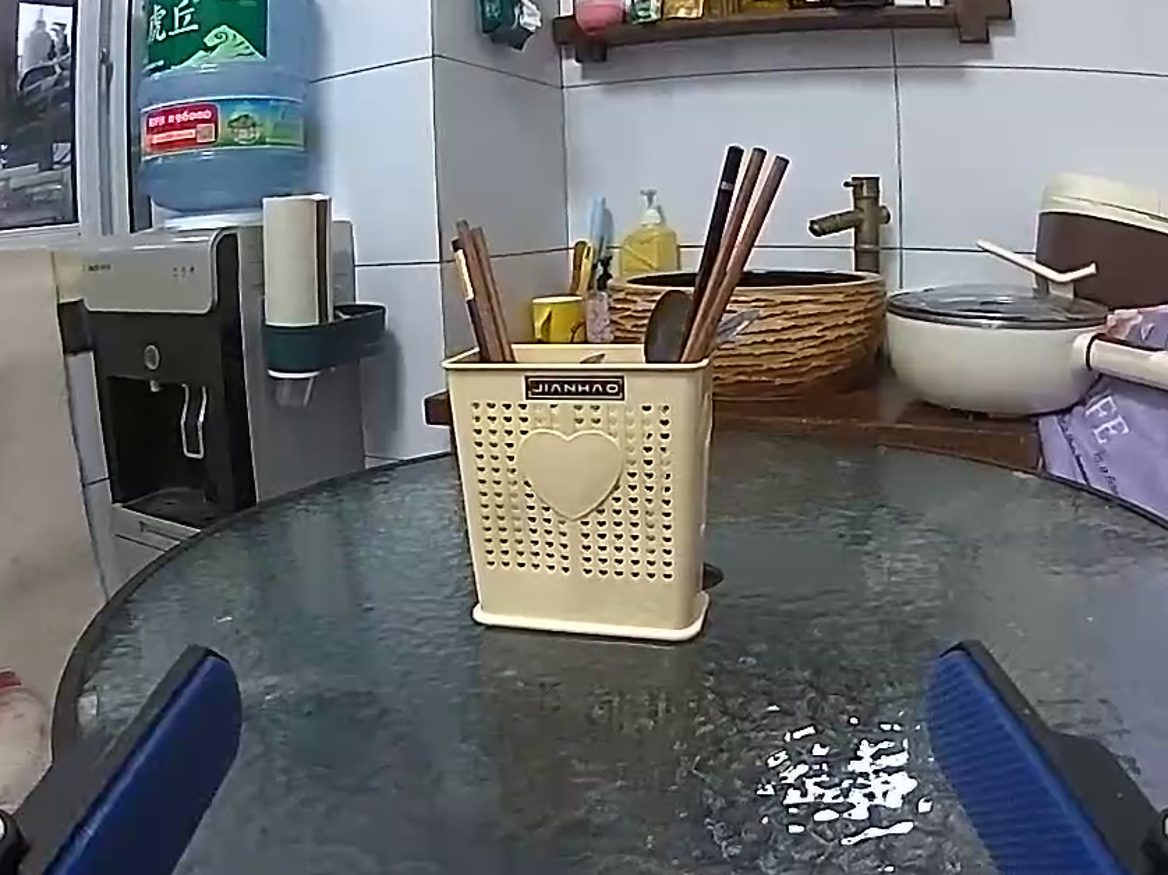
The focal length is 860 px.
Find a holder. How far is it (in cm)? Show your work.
Pixel: (583, 447)
Opposite edges: (463, 493), (704, 493)
Span in the image = 704 - 463 = 241 px
Real span ≈ 13.4 cm
Depth = focal length * real span / span in the image = 860 * 13.4 / 241 = 47.8 cm
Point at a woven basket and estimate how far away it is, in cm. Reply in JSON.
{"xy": [800, 328], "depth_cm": 100.9}
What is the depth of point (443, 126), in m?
1.186
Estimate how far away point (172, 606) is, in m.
0.517
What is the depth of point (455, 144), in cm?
121.2
